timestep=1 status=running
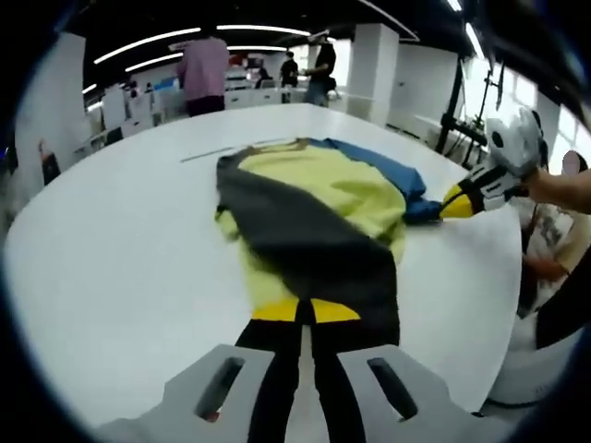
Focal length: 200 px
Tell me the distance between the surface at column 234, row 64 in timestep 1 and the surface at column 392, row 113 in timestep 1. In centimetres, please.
442.5
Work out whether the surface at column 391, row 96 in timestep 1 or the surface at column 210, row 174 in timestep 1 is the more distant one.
surface at column 391, row 96 in timestep 1
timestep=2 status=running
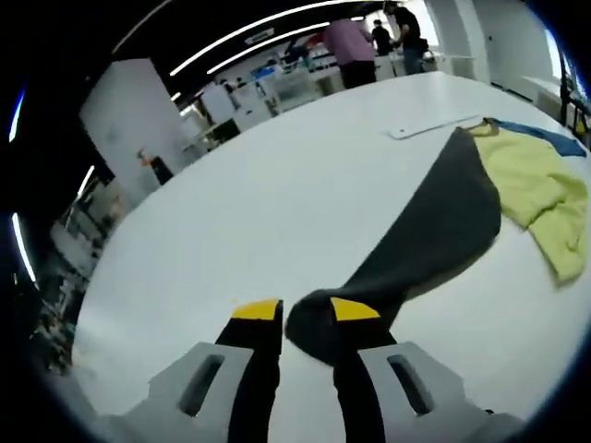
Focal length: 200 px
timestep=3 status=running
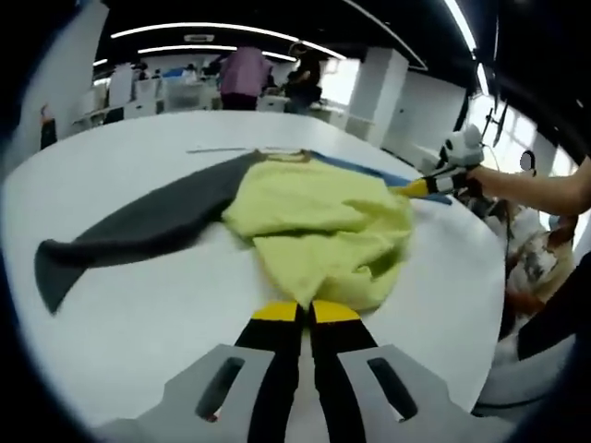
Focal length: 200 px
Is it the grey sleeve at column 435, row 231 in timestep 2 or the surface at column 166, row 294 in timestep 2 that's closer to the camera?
grey sleeve at column 435, row 231 in timestep 2
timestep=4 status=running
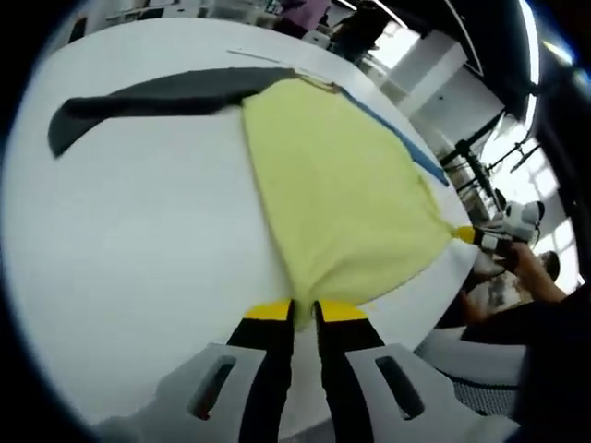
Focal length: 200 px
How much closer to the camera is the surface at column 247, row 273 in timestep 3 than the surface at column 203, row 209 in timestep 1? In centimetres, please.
6.9
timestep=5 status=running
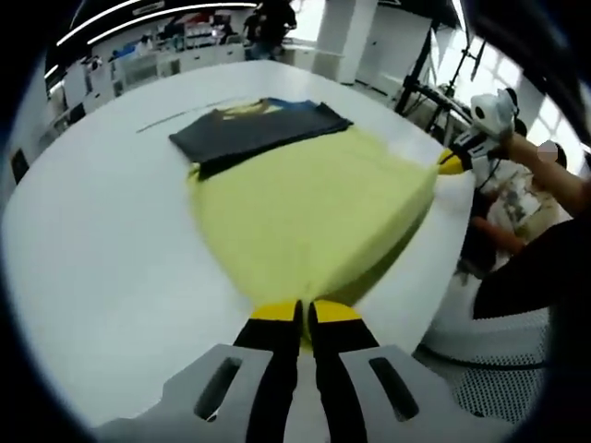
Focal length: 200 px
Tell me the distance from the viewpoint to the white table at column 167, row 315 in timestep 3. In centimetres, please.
11.0
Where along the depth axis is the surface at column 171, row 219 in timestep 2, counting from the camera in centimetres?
52.8
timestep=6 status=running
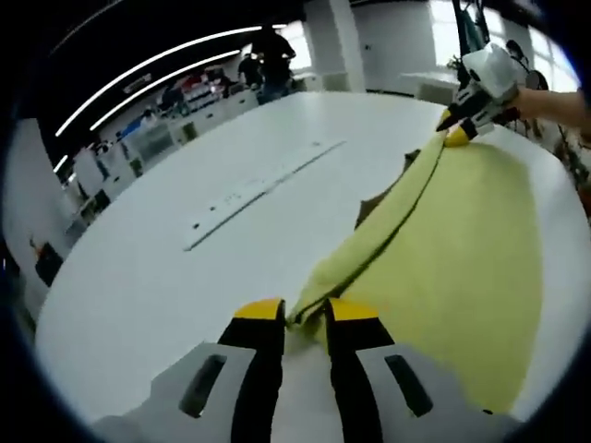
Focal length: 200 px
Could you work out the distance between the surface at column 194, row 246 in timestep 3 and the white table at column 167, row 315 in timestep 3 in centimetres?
7.8
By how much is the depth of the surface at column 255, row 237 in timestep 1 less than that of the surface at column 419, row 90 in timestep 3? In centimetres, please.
317.9
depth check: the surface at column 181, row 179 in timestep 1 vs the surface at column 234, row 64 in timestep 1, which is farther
surface at column 234, row 64 in timestep 1
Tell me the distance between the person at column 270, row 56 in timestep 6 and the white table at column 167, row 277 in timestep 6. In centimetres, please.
223.3
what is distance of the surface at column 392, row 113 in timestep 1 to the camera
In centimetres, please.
402.1
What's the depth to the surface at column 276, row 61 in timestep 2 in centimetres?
419.3
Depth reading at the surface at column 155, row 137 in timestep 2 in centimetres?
176.7
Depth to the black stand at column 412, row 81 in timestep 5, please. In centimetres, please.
57.7
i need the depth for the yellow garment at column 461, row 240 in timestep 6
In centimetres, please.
13.1
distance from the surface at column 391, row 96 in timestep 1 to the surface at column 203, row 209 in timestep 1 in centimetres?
520.3
